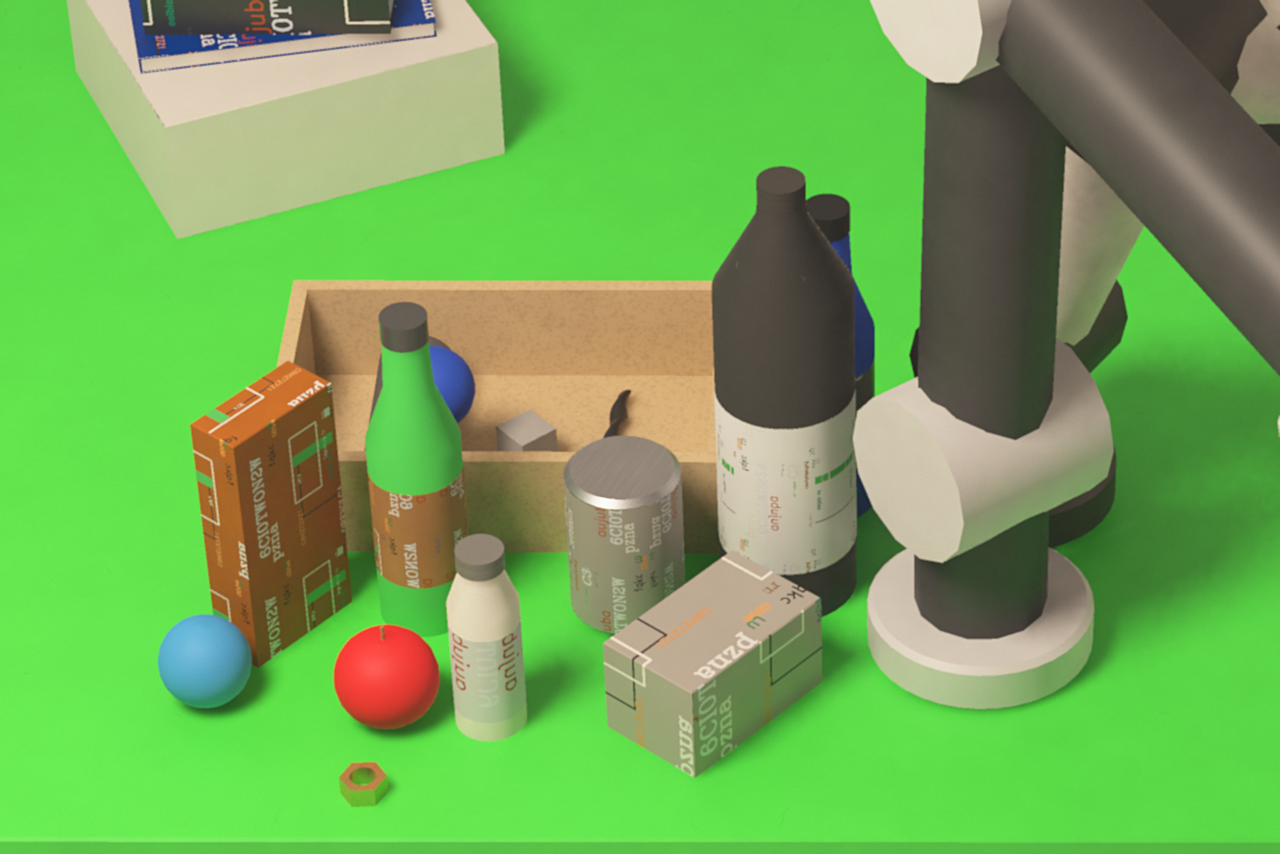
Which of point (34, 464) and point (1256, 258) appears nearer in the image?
point (1256, 258)

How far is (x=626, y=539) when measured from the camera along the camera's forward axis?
9.144ft

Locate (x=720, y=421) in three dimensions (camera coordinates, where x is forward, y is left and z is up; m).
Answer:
(2.781, -0.050, 0.003)

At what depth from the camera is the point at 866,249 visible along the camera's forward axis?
3171mm

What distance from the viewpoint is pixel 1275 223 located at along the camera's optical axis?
7.677 ft

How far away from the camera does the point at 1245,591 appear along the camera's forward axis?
2.853 meters

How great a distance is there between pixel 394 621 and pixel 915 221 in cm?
56.6

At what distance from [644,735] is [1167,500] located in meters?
0.416

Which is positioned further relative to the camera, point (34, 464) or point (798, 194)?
point (34, 464)

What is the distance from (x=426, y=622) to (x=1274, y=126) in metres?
0.618

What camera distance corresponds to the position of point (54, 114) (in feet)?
10.985

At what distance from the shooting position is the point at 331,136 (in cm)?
321.3

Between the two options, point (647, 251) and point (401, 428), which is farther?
point (647, 251)

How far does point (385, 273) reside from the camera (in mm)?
3168

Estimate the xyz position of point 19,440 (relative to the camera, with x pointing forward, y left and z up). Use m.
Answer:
(3.027, 0.421, -0.009)

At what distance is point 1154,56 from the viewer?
2410 mm

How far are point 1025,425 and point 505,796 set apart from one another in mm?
389
